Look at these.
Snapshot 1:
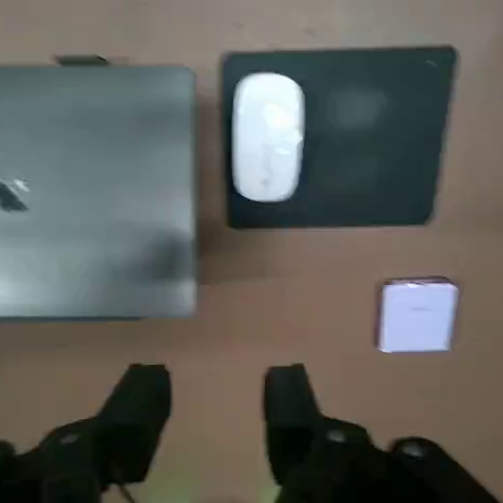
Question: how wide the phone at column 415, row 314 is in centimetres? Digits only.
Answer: 8.2

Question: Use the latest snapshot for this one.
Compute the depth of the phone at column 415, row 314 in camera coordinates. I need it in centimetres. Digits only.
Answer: 43.4

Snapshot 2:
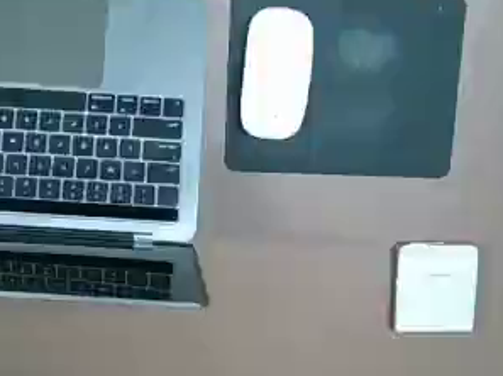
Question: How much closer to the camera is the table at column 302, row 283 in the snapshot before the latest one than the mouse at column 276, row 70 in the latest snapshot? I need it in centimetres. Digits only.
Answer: 12.3

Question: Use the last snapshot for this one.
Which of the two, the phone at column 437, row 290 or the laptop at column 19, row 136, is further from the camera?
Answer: phone

